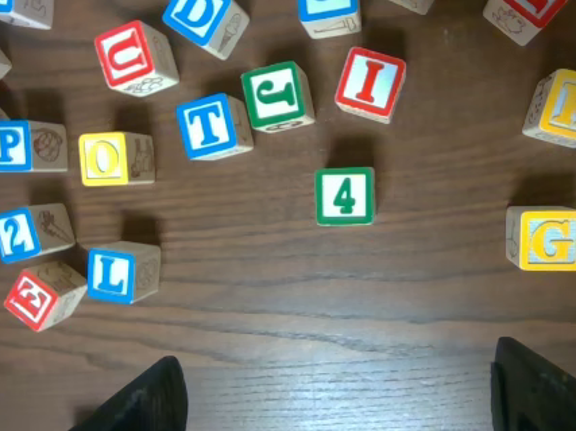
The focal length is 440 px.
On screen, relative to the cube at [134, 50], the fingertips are lower.
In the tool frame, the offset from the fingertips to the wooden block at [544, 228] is 10.7 cm to the right, 2.0 cm down and 12.5 cm forward.
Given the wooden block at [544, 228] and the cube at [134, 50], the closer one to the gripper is the wooden block.
